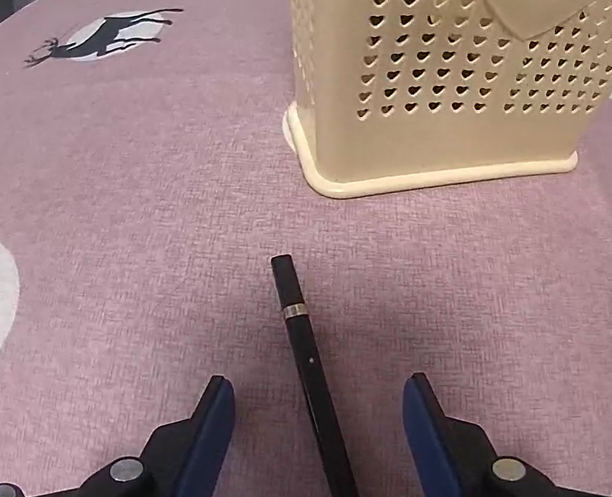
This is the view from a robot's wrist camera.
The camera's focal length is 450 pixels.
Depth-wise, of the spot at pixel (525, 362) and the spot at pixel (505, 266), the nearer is the spot at pixel (525, 362).
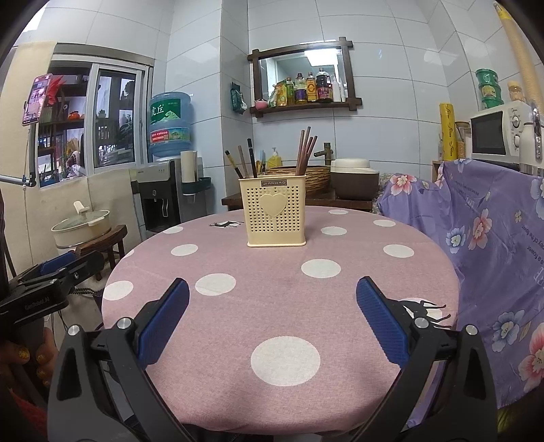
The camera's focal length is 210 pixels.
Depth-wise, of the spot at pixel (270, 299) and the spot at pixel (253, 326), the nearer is the spot at pixel (253, 326).
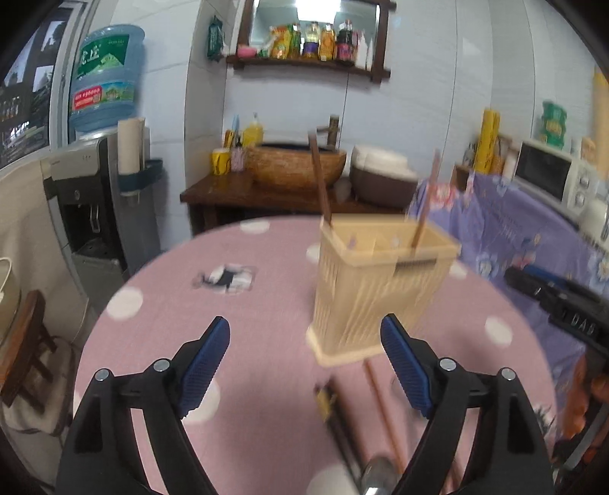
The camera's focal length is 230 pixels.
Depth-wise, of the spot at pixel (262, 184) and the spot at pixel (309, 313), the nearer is the spot at pixel (309, 313).
